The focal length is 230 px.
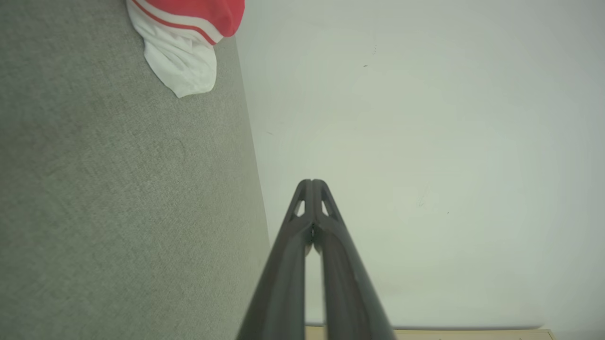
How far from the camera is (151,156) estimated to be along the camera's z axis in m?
0.172

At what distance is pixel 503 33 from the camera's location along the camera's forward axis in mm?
451

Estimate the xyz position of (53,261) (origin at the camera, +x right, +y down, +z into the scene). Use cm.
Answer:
(-12.8, 4.2, 11.0)

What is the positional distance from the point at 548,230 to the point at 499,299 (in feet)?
1.122

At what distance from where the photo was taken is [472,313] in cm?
87.7

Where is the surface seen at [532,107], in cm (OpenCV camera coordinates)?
(53.9, -17.2, 50.8)

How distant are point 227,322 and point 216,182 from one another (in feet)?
0.690

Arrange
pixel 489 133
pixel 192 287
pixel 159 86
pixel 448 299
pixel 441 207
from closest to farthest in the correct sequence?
pixel 159 86 → pixel 192 287 → pixel 489 133 → pixel 441 207 → pixel 448 299

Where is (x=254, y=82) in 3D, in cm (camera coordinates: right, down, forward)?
(-11.8, -24.3, 56.3)

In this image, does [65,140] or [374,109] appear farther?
[374,109]

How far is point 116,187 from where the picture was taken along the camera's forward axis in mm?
144

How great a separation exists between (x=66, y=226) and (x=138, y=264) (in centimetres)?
6.1

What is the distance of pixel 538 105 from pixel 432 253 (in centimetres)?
50.6

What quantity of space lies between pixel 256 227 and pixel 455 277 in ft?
2.480

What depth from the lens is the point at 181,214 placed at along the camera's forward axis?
8.29 inches

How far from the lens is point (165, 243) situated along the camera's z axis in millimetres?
190

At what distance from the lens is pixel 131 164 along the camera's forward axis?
15.5 centimetres

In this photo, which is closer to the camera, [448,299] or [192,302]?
[192,302]

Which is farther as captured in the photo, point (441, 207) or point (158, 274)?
point (441, 207)

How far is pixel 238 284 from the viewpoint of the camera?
1.212 feet

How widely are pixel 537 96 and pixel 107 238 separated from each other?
0.785m

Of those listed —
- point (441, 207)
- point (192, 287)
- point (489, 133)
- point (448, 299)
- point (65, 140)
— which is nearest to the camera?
point (65, 140)

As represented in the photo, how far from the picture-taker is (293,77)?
1.827ft
